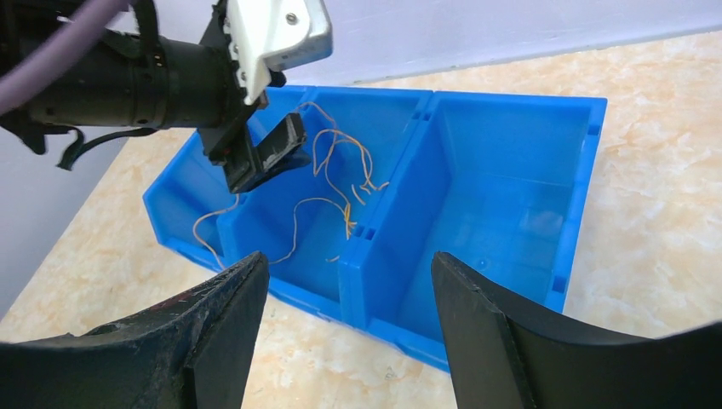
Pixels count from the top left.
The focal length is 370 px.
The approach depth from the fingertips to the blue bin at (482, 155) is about 9in.
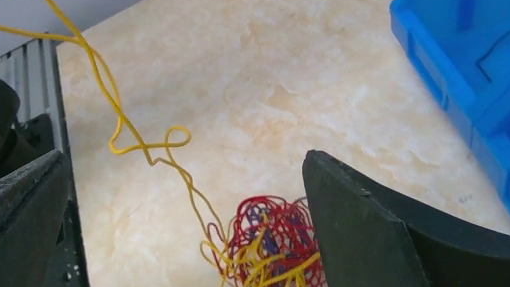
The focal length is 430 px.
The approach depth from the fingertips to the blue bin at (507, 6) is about 10in.
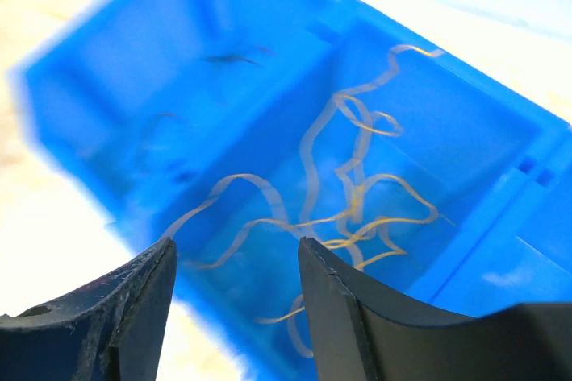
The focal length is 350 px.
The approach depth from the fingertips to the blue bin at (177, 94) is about 10in.
